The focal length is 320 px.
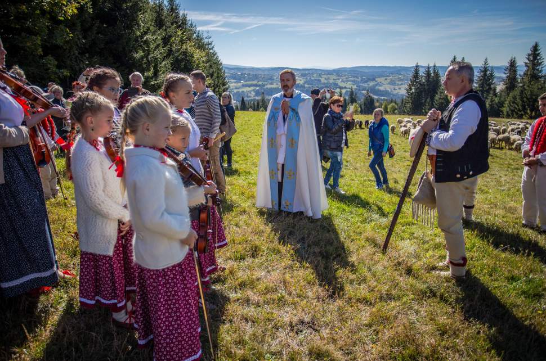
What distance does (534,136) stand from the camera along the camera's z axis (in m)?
5.88

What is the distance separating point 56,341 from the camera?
9.32 ft

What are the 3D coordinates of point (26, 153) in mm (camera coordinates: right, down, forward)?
(-2433, -269, 3148)

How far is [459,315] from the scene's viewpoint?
3494 millimetres

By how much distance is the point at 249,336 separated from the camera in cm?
308

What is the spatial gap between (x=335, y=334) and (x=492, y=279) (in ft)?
8.31

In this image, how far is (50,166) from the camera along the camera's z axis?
668 cm

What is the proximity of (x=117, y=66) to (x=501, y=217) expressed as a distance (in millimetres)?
20189

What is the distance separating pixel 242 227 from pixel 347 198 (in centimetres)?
309

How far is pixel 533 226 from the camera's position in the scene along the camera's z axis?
6.05 metres

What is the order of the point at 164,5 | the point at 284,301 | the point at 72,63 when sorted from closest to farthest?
the point at 284,301, the point at 72,63, the point at 164,5

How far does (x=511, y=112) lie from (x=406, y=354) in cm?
7109

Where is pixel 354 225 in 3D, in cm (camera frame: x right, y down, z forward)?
(150, 83, 586)

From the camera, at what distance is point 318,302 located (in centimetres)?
363

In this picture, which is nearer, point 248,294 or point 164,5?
point 248,294

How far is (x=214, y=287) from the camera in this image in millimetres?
3811

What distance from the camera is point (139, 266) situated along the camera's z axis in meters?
2.44

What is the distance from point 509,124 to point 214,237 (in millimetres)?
34095

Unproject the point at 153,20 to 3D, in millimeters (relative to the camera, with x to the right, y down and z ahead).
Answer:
(-10215, -13676, 27281)

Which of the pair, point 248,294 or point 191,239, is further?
point 248,294

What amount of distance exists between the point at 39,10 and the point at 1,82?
1347 centimetres

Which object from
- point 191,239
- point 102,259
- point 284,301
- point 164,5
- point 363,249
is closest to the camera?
point 191,239

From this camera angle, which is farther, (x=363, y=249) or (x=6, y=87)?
(x=363, y=249)
